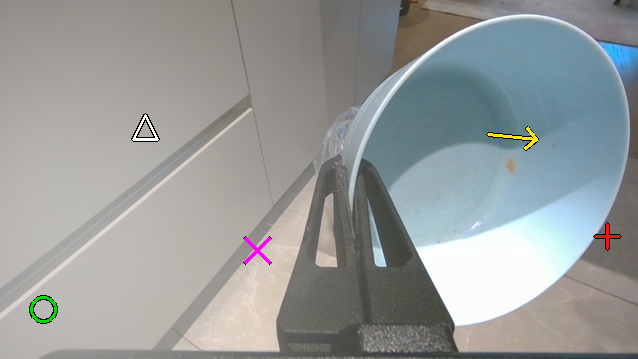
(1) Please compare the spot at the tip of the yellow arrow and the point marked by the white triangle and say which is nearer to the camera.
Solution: The spot at the tip of the yellow arrow
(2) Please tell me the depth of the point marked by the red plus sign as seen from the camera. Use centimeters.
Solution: About 90.7 cm
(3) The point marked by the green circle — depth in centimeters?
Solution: About 40.8 cm
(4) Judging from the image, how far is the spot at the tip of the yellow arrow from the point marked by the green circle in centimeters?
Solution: About 55.2 cm
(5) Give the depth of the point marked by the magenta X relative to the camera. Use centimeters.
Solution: About 89.9 cm
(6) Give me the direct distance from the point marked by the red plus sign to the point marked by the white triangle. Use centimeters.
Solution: About 116.9 cm
